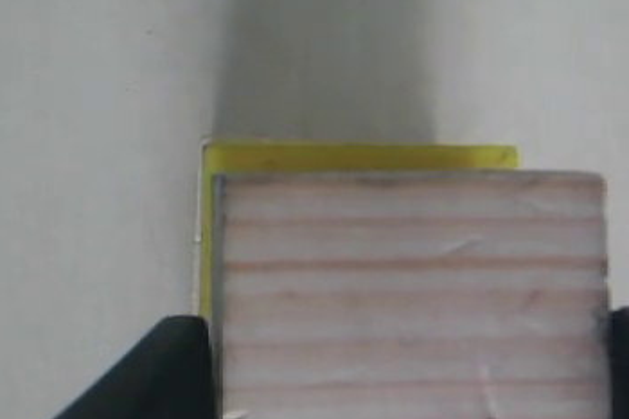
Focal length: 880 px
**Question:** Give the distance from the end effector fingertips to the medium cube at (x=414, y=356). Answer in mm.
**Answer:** 14mm

